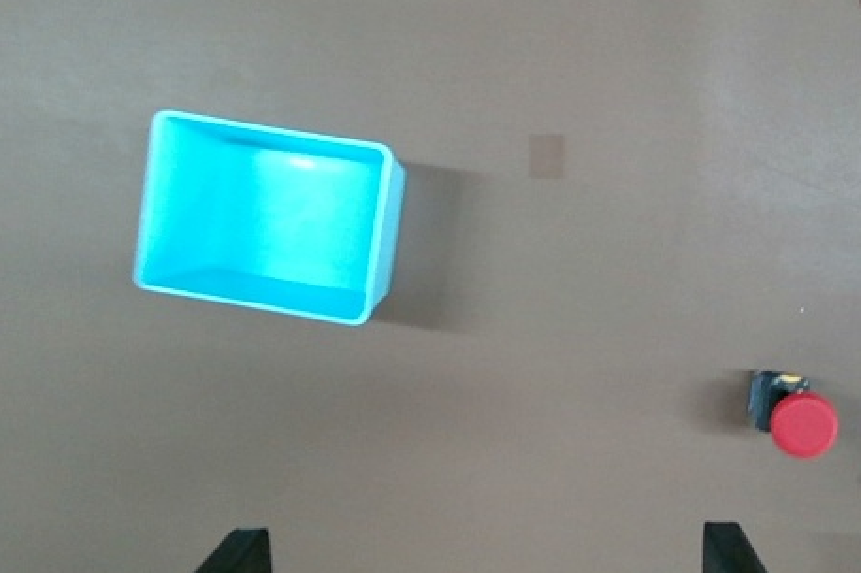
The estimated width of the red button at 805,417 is 3.8cm.
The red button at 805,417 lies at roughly 41.7cm from the camera.
